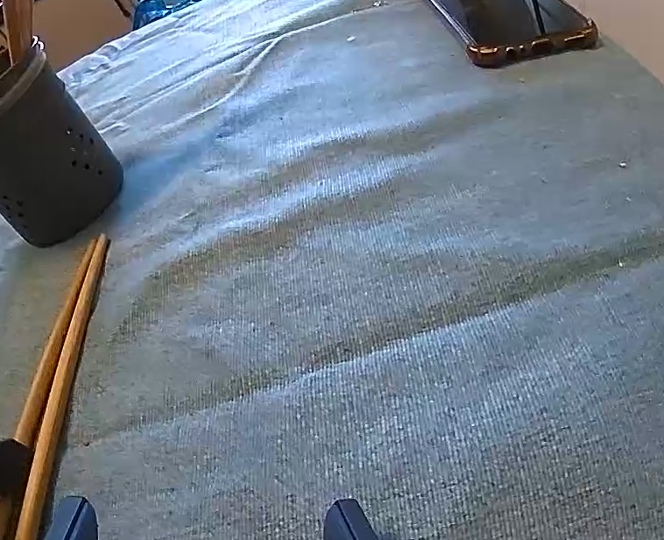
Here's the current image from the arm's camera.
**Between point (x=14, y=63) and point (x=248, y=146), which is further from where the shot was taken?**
point (x=248, y=146)

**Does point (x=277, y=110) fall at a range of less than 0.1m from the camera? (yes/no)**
no

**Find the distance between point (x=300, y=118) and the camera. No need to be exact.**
roughly 0.28m

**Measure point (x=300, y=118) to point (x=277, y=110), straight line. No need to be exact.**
roughly 0.02m

